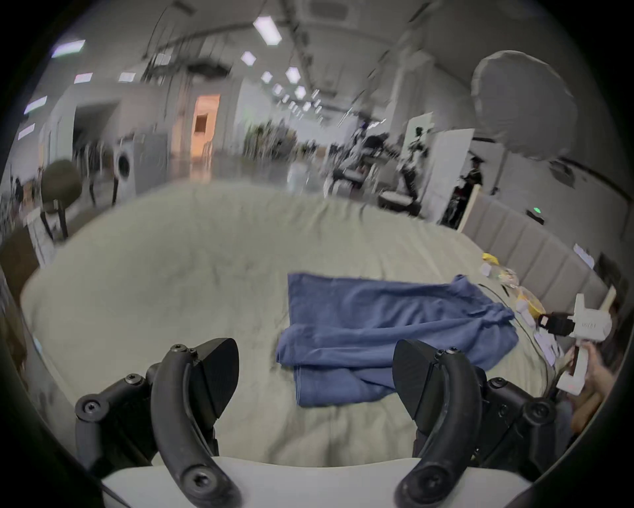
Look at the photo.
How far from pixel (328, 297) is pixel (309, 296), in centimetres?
3.9cm
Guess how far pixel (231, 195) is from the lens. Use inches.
29.5in
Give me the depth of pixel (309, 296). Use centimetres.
35.1cm
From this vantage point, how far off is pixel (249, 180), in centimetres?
325.5cm
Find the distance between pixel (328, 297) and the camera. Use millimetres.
360mm
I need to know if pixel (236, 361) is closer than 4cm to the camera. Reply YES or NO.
NO
